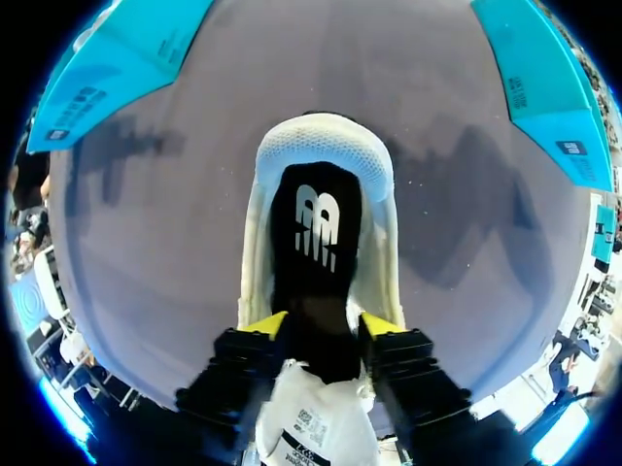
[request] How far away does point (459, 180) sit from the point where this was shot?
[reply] roughly 168 mm
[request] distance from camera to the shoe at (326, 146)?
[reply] roughly 51 mm
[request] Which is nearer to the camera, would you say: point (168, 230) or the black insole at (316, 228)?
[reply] the black insole at (316, 228)
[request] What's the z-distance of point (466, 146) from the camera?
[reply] roughly 160 mm
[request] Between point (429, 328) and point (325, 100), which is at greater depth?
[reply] point (429, 328)
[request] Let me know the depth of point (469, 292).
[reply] roughly 202 mm
